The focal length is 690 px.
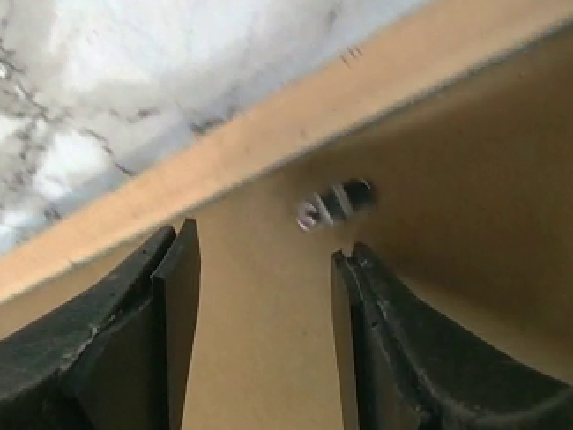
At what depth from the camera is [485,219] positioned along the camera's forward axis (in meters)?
0.138

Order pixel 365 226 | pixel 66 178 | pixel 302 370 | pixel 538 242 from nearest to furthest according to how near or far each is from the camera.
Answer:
pixel 538 242
pixel 365 226
pixel 302 370
pixel 66 178

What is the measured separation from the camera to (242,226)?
0.585 feet

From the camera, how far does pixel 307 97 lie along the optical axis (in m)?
0.142

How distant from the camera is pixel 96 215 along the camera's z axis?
0.645 feet

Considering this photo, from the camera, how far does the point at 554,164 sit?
0.414 feet

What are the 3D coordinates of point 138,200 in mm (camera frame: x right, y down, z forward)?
(-39, -4, 185)

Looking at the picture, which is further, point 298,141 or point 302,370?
point 302,370

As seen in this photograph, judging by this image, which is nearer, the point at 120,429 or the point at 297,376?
the point at 120,429

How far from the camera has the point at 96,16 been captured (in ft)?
0.651

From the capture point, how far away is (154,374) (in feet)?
0.418

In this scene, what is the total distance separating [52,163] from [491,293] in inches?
6.15

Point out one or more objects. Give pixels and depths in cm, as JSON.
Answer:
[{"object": "far-rim clip", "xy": [334, 203], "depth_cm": 15.5}]

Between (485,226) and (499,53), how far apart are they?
37 mm

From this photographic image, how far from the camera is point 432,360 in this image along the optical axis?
8.4cm

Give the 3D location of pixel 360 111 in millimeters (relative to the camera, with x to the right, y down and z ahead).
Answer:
(15, -21, 137)

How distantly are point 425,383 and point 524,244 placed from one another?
0.069 metres

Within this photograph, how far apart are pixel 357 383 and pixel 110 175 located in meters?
0.133
